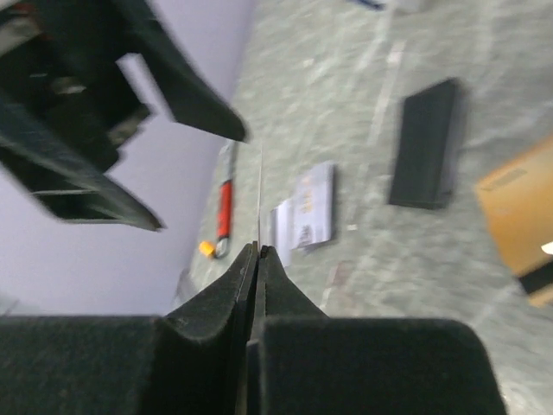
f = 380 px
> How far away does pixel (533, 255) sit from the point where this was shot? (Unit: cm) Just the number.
19.9
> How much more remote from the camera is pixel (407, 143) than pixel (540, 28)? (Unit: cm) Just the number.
7.4
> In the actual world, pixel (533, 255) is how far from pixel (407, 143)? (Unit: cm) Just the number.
13.1
